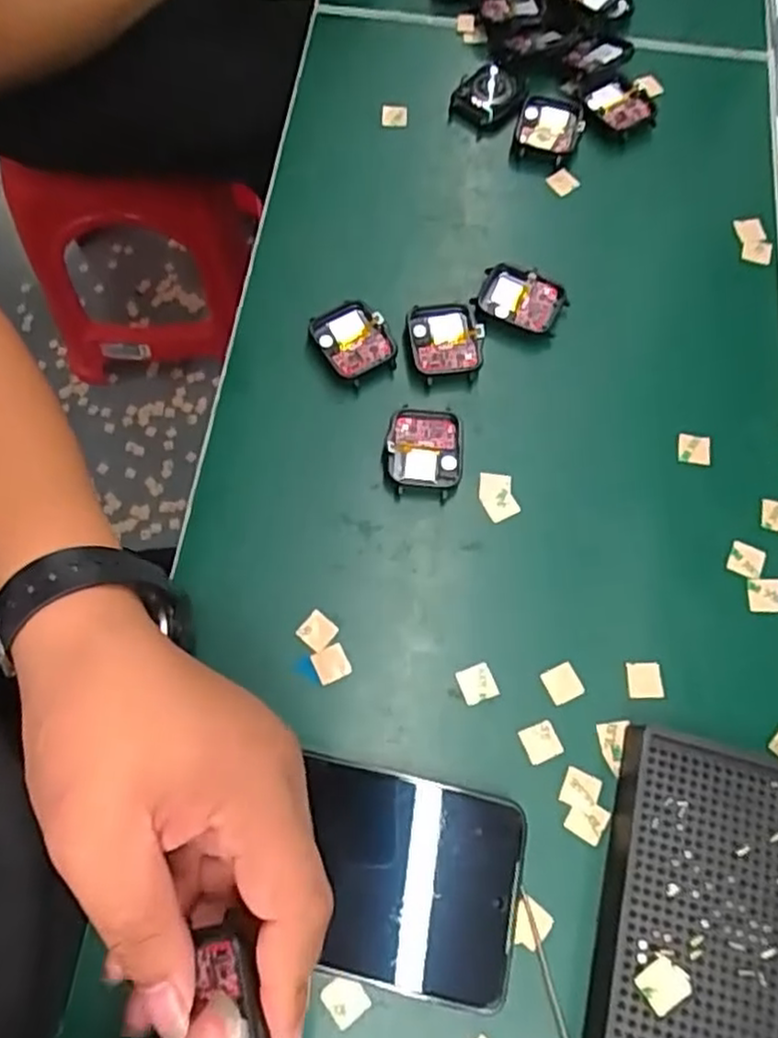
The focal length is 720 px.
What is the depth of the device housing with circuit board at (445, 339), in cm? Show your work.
Endpoints: (430, 306), (430, 384)
Actual size ≈ 4.2 cm
Size in pixels = 384 - 306 = 78 px
Distance from the camera = focal length * actual size / size in pixels = 720 * 4.2 / 78 = 38.8 cm
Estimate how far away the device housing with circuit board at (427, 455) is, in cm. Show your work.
Endpoints: (441, 411), (441, 500)
Actual size ≈ 4.6 cm
Size in pixels = 500 - 411 = 89 px
Distance from the camera = focal length * actual size / size in pixels = 720 * 4.6 / 89 = 37.2 cm
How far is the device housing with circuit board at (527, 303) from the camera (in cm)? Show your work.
Endpoints: (482, 283), (562, 312)
Actual size ≈ 4.7 cm
Size in pixels = sqrt((562 - 482)^2 + (312 - 283)^2) = 85 px
Distance from the camera = focal length * actual size / size in pixels = 720 * 4.7 / 85 = 39.8 cm
